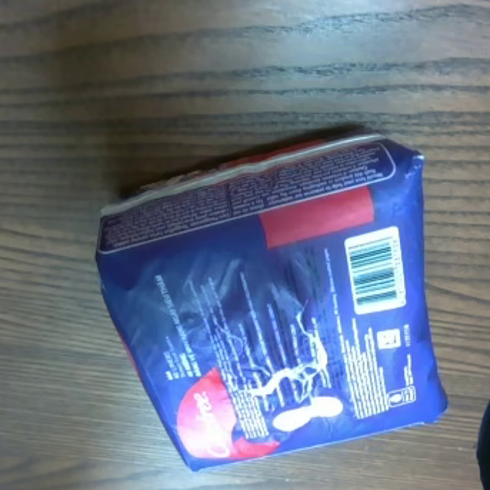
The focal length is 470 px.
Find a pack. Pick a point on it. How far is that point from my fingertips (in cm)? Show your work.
Where the fingertips would meet: at (222, 422), depth ≈ 9.5 cm
Pack: at (259, 256), depth ≈ 16.0 cm
Forward = object depth - fingertip depth = 16.0 - 9.5 = 6.5 cm
Right of the fingertips ≈ 1.2 cm
Down from the fingertips ≈ -3.4 cm
Total distance = √(forward² + right² + down²) = √(6.5² + 1.2² + (-3.4)²) = 7.4 cm
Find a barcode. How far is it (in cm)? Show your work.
Position in the image: (373, 249)
Edge pixels: (350, 274), (401, 267)
Span in pixels = √((401 - 350)² + (274 - 267)²) = 51 px
Physical span ≈ 1.8 cm
Distance = focal length × physical span / span in pixels = 470 × 1.8 / 51 = 16.6 cm
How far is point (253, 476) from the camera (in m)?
0.30
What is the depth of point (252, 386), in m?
0.19
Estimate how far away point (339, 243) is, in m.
0.16
